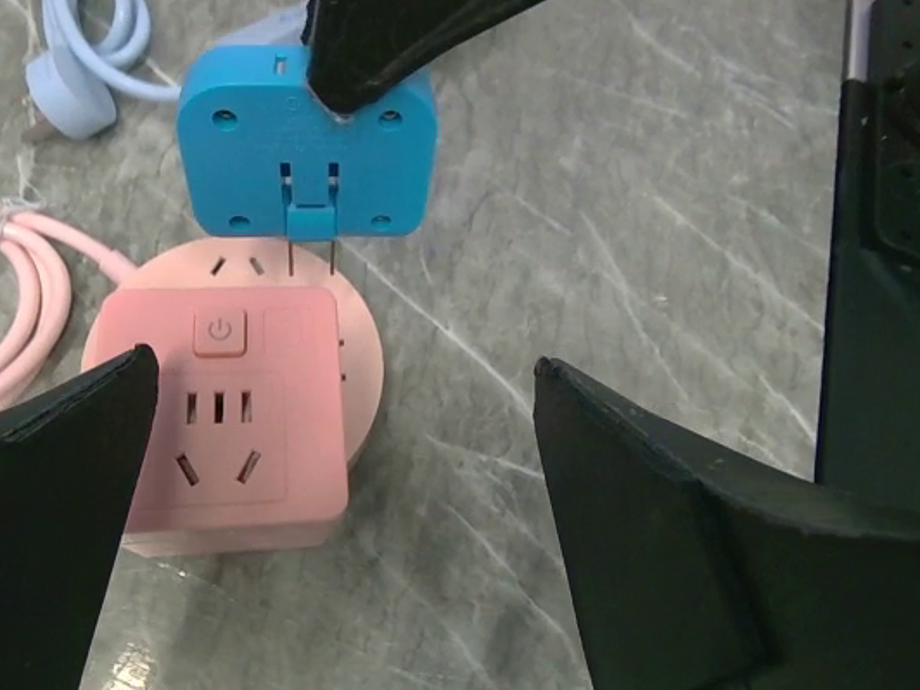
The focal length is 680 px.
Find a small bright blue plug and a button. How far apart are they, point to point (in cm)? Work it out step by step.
Small bright blue plug: at (274, 165), depth ≈ 17.0 cm
Button: at (220, 327), depth ≈ 16.7 cm
Gap across the image ≈ 4.3 cm
Depth gap = 17.0 - 16.7 = 0.3 cm
Distance = √(gap across the image² + depth gap²) = √(4.3² + 0.3²) = 4.3 cm
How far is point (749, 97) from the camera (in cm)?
35.9
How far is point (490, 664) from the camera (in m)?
0.22
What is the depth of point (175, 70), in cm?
31.9
